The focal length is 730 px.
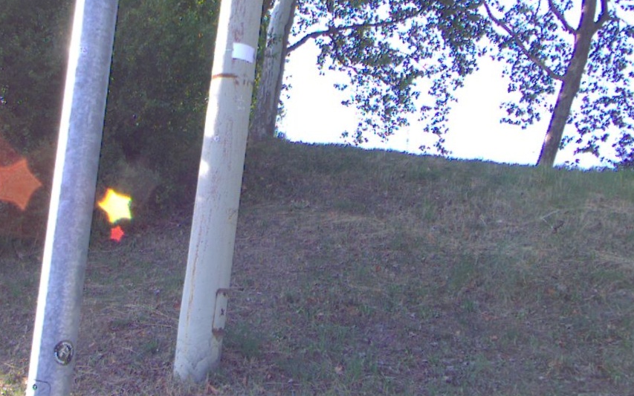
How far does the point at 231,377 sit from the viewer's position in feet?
17.9

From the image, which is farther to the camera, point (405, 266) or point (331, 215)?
point (331, 215)

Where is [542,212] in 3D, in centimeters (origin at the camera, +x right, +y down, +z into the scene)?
(294, 22, 1023)

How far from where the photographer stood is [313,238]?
9.38 metres

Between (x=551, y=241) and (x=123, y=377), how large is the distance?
222 inches

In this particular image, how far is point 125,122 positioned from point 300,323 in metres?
4.79

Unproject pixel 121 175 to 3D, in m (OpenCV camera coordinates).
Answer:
(-2.61, -0.30, 9.67)

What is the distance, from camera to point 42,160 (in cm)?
880

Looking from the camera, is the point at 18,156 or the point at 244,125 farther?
the point at 18,156

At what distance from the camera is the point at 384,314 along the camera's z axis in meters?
6.94

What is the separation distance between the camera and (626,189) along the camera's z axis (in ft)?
36.4

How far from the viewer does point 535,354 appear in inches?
246

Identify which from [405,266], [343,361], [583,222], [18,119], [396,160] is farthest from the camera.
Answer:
[396,160]

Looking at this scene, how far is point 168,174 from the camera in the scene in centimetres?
1013

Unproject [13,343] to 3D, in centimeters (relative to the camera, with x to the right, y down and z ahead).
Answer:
(-267, 122, 612)

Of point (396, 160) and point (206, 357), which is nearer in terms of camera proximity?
point (206, 357)

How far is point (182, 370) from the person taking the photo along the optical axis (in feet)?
17.6

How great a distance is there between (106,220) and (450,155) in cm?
644

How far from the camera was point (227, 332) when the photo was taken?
5834 mm

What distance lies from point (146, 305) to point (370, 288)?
2.29 metres

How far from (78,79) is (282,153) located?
422 inches

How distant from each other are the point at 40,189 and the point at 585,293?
21.2 feet

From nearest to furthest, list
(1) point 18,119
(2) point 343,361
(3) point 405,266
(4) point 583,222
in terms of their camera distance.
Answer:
1. (2) point 343,361
2. (3) point 405,266
3. (1) point 18,119
4. (4) point 583,222
